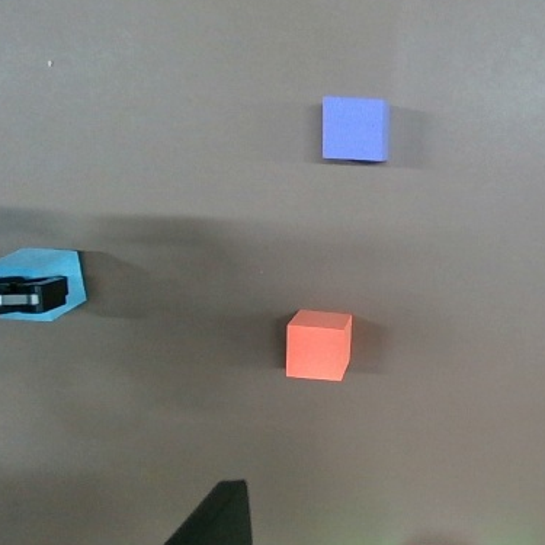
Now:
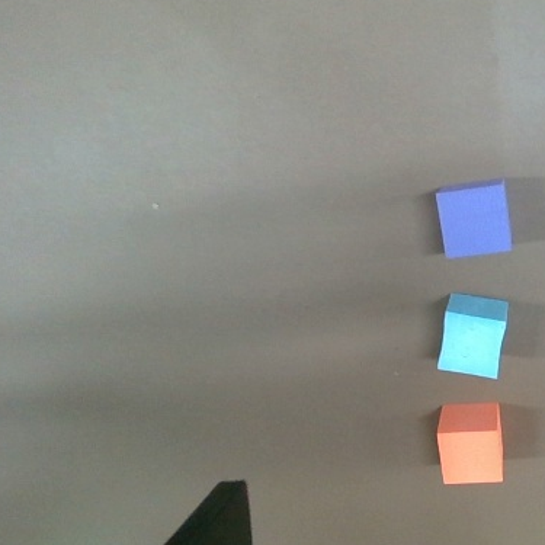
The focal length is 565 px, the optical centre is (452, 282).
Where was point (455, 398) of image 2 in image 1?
[311, 303]
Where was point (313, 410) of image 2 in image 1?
[173, 297]
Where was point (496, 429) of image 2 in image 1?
[345, 330]
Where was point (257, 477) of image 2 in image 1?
[103, 359]
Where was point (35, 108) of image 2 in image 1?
out of view
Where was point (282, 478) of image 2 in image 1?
[128, 364]
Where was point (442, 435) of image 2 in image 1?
[292, 328]
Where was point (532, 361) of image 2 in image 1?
[388, 278]
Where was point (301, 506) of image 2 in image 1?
[143, 395]
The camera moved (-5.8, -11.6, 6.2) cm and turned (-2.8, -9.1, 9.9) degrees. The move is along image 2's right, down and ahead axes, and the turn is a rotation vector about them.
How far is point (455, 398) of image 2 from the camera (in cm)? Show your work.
Same point in image 1: (311, 303)
Lens distortion: small
Without the rotation = (311, 303) rotated by (2.8, 9.1, -9.9) degrees = (406, 291)
Shift in y = 291 - 398 = -107 px
Pixels from centre = 291 - 282 = 9 px
Depth = (focal length * move down - pixels from centre * move ahead) / shift = (565 * (-11.6) - 9 * 6.2) / (-107) = (-6554 - 55.8) / (-107) = -6609.8 / (-107) = 61.8 cm
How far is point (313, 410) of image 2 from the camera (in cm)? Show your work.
Same point in image 1: (173, 297)
Lens distortion: small
Without the rotation = (173, 297) rotated by (2.8, 9.1, -9.9) degrees = (281, 307)
Shift in y = 307 - 410 = -103 px
Pixels from centre = 307 - 282 = 25 px
Depth = (focal length * move down - pixels from centre * move ahead) / shift = (565 * (-11.6) - 25 * 6.2) / (-103) = (-6554 - 155) / (-103) = -6709 / (-103) = 65.1 cm
